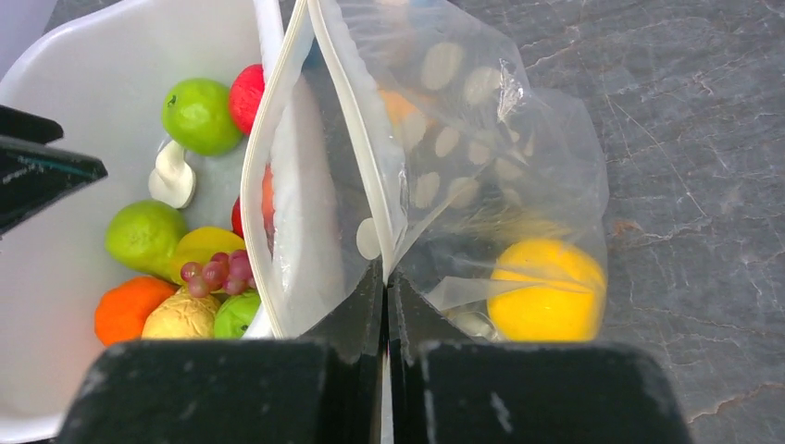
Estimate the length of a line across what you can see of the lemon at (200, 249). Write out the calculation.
Actual size ≈ 6.7 cm
Opposite edges: (169, 268), (231, 232)
Apparent size = √((231 - 169)² + (268 - 232)²) = 72 px
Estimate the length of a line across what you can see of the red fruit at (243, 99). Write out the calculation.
Actual size ≈ 5.7 cm
Opposite edges: (236, 123), (255, 65)
Apparent size = √((255 - 236)² + (123 - 65)²) = 61 px
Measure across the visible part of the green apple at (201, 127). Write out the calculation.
Actual size ≈ 7.6 cm
Opposite edges: (188, 80), (209, 155)
Apparent size = √((209 - 188)² + (155 - 80)²) = 78 px
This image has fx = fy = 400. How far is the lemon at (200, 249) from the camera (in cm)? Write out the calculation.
Distance = focal length × actual size / apparent size = 400 × 6.7 / 72 = 37.2 cm
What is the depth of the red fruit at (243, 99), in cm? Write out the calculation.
Distance = focal length × actual size / apparent size = 400 × 5.7 / 61 = 37.4 cm
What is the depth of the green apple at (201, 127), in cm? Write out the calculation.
Distance = focal length × actual size / apparent size = 400 × 7.6 / 78 = 39.0 cm
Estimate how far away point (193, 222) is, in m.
0.433
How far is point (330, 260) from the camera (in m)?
0.234
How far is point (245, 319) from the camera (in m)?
0.306
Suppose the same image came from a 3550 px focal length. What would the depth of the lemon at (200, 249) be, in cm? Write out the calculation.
Distance = focal length × actual size / apparent size = 3550 × 6.7 / 72 = 330.3 cm
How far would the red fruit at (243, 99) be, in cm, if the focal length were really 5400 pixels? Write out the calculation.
Distance = focal length × actual size / apparent size = 5400 × 5.7 / 61 = 504.6 cm
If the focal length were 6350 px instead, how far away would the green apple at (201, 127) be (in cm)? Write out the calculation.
Distance = focal length × actual size / apparent size = 6350 × 7.6 / 78 = 618.7 cm
